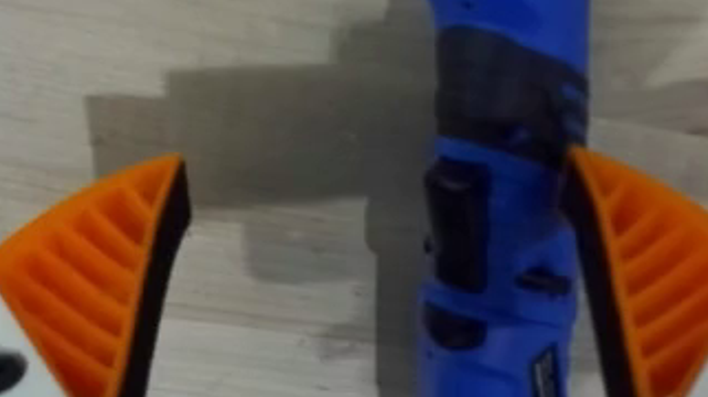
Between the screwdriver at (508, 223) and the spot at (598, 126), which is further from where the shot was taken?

I think the spot at (598, 126).

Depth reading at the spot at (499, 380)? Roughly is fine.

That's 19 cm.

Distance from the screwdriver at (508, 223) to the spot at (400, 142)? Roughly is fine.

I'd say 5 cm.

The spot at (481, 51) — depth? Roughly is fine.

Around 18 cm.

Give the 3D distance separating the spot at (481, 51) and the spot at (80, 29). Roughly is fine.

Around 10 cm.

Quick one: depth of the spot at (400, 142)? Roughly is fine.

Its depth is about 23 cm.

